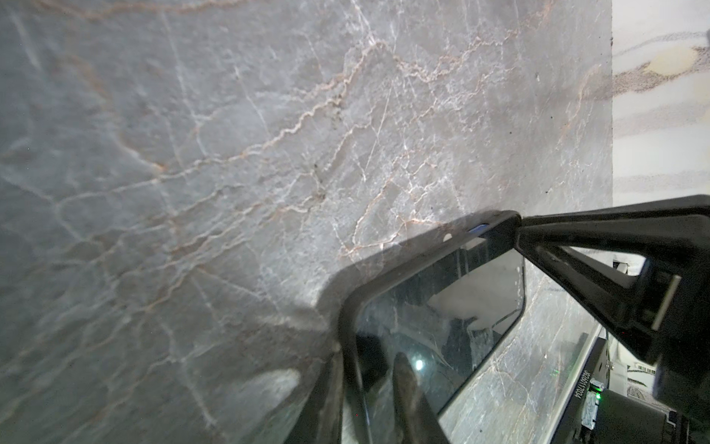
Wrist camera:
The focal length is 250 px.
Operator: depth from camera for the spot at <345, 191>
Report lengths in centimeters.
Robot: roughly 9.8 centimeters
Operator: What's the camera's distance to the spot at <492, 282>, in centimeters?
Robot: roughly 14.9 centimeters
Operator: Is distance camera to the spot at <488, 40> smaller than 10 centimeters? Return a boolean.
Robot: false
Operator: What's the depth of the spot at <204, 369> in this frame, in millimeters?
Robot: roughly 74 millimeters
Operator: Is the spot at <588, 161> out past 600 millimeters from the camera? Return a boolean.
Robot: false
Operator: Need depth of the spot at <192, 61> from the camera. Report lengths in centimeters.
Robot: roughly 6.9 centimeters
